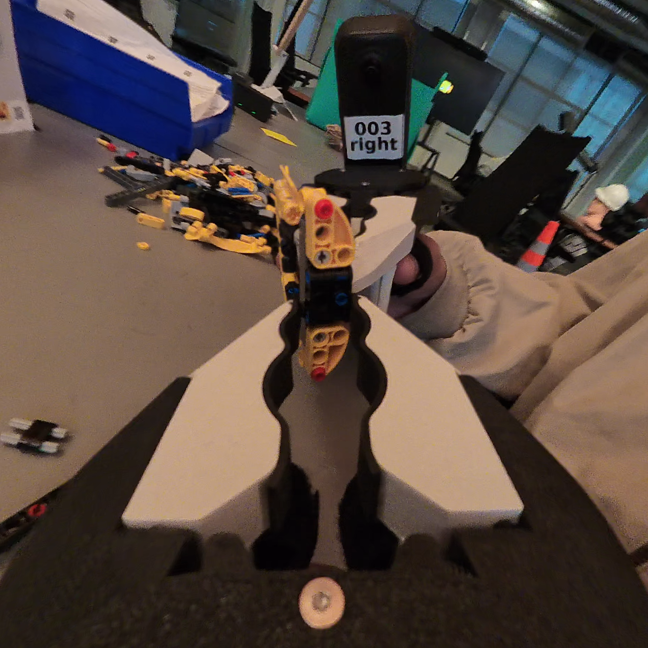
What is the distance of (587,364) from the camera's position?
289mm

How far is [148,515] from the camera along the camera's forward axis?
0.063 m

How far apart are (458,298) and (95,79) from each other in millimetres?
511

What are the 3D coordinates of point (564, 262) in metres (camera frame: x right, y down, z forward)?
(2.214, -0.547, 3.477)

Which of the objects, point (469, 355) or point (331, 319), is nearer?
point (331, 319)

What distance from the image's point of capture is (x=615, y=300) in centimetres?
31.9

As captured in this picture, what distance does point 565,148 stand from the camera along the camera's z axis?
3.836 ft

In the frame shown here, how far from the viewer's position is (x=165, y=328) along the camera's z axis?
0.273 metres

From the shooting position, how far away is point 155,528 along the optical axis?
6.2 centimetres

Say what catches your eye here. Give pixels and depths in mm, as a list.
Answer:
- grey table [23,300]: 244 mm
- blue bin [111,88]: 495 mm

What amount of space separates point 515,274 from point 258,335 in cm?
35.5

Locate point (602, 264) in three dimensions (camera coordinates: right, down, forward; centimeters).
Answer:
(30.3, -6.2, 41.1)

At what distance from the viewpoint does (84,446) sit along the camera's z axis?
18.6cm

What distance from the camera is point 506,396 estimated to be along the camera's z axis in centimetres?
38.1

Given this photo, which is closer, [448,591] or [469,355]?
[448,591]

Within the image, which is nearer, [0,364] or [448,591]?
[448,591]

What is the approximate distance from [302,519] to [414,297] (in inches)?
6.89

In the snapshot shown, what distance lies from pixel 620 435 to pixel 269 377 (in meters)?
0.267
